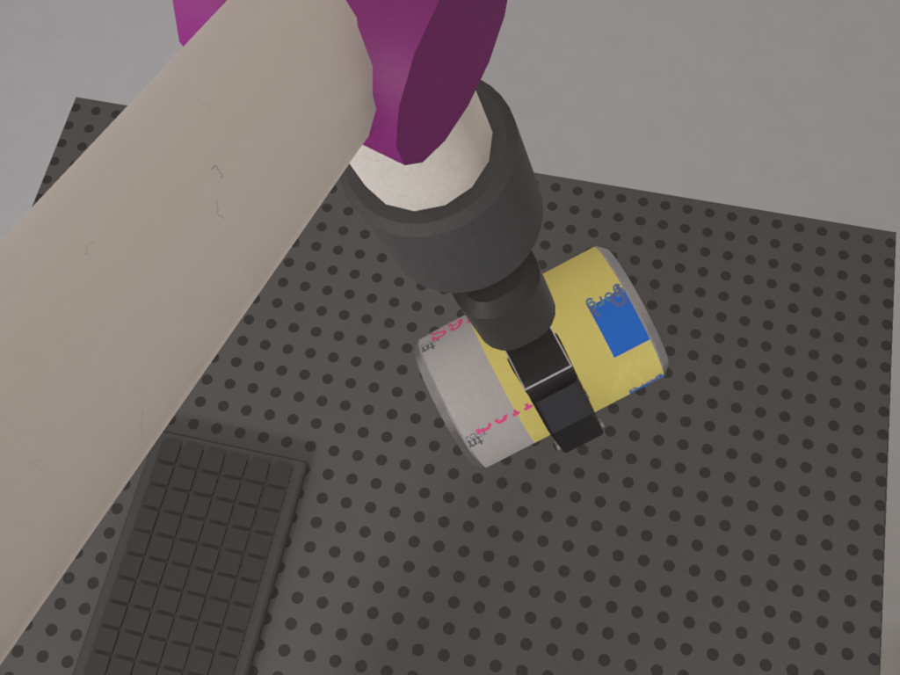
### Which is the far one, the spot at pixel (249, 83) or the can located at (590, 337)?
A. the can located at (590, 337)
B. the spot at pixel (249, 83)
A

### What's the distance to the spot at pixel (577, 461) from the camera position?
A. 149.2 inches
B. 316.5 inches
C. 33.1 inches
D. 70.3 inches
C

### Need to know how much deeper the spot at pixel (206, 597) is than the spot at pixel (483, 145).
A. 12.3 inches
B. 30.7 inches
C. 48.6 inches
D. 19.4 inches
D

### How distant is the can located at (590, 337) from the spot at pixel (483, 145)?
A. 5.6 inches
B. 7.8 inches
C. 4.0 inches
B

